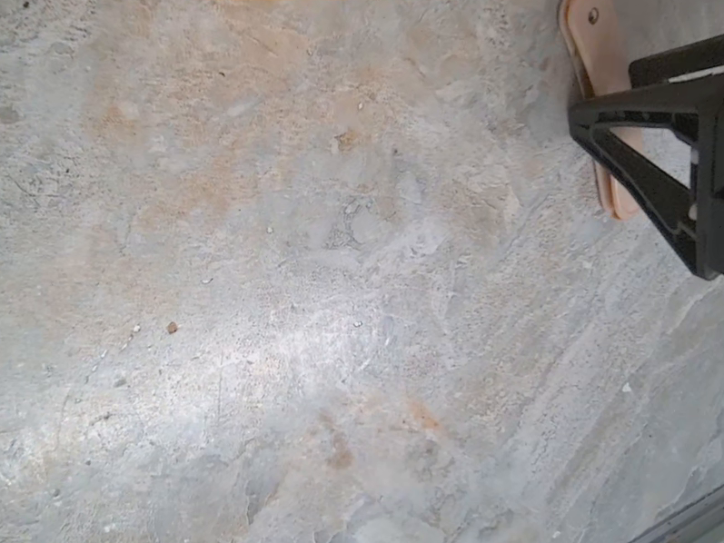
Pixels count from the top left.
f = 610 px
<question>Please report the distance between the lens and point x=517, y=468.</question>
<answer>Looks like 313 mm.</answer>
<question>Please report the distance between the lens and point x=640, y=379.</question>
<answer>Looks like 341 mm.</answer>
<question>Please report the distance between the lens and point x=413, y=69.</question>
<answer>Looks like 222 mm.</answer>
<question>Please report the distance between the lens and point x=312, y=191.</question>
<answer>Looks like 216 mm.</answer>
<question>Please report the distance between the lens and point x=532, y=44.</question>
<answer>Looks like 245 mm.</answer>
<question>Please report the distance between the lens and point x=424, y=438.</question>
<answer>Looks like 278 mm.</answer>
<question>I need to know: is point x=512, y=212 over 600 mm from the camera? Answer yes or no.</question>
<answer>No</answer>
